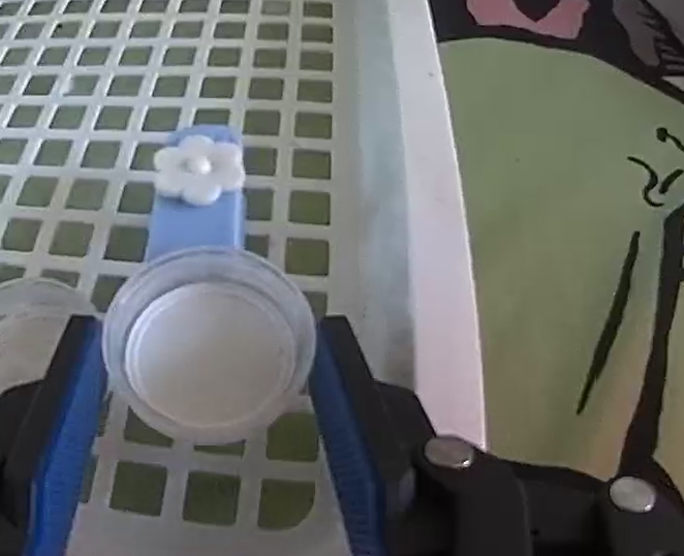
From the camera's point of view, is the spot at pixel (x=95, y=4) or the spot at pixel (x=662, y=448) farther away? Reply in plain English.
Farther: the spot at pixel (x=95, y=4)

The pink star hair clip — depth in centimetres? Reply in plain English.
I can't see the pink star hair clip here.

Would you say the spot at pixel (x=674, y=348) or the blue flower clip is farther from the camera? Reply in plain English.
The spot at pixel (x=674, y=348) is further.

Find a white slotted tray and give the pixel.
(x=434, y=131)

